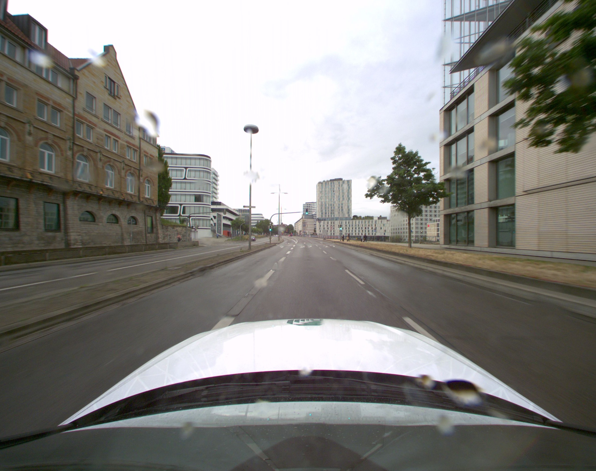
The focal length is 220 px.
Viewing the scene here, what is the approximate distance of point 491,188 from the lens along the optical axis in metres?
17.8

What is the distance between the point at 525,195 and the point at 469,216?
26.7 feet

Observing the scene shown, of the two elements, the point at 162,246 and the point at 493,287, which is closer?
the point at 493,287

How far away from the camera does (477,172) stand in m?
19.1

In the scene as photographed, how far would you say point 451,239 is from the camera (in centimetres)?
2345

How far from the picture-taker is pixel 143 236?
93.6 feet

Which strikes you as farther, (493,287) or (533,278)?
(493,287)

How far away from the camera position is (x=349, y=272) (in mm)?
9153

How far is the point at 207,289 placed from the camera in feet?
22.0

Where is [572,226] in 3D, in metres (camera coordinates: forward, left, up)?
(12.33, -14.92, 0.43)

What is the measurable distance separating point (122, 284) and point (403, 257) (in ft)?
41.7

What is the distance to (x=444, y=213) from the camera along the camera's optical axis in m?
23.5

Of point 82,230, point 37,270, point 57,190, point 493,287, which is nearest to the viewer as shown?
point 493,287

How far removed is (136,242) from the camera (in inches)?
1072

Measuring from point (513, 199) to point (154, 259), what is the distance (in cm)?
2630

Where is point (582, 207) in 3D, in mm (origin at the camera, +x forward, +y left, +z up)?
(11848, -14913, 1386)

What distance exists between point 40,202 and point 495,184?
3592cm

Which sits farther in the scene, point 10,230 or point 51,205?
point 51,205

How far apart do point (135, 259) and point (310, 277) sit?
15.4 metres

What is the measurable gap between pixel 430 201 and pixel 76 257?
97.1 feet

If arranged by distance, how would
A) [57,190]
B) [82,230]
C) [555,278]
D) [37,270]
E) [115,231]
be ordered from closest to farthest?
1. [555,278]
2. [37,270]
3. [57,190]
4. [82,230]
5. [115,231]

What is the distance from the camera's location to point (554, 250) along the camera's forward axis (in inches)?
520

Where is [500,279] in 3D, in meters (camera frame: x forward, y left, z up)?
(6.34, -5.66, -1.26)
